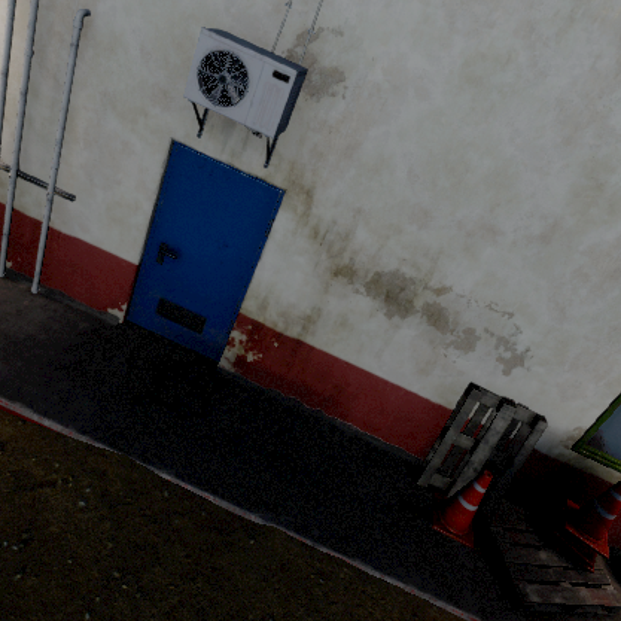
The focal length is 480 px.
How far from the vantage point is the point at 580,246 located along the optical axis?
389 cm

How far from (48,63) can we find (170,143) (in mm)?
1263

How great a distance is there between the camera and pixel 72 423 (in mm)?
4261

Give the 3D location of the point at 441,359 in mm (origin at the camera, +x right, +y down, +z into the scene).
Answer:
(1295, 449, 4725)

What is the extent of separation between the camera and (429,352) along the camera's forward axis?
471 centimetres

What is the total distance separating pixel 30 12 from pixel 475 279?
4.43 metres

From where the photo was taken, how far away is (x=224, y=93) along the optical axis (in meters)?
3.47

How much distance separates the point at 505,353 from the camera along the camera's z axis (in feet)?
14.9

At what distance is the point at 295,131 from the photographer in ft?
12.8

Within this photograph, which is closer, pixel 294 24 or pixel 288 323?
pixel 294 24

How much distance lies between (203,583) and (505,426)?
9.65 feet

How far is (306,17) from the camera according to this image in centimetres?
344

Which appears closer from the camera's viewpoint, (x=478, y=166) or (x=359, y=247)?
(x=478, y=166)

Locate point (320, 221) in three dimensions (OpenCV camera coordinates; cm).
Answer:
(10, -84, 427)

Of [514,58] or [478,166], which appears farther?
[478,166]

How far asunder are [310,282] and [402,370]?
1299mm

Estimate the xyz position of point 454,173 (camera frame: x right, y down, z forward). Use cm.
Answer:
(121, -116, 380)

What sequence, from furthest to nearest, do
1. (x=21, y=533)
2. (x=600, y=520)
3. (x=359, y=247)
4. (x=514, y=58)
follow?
(x=600, y=520)
(x=359, y=247)
(x=21, y=533)
(x=514, y=58)

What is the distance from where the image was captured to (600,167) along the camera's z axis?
11.6 feet

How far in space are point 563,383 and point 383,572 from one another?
2.33 m

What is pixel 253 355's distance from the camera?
5.19 meters

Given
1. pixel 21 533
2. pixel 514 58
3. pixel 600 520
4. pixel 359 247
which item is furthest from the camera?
pixel 600 520

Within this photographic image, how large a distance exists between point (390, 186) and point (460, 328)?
152 cm
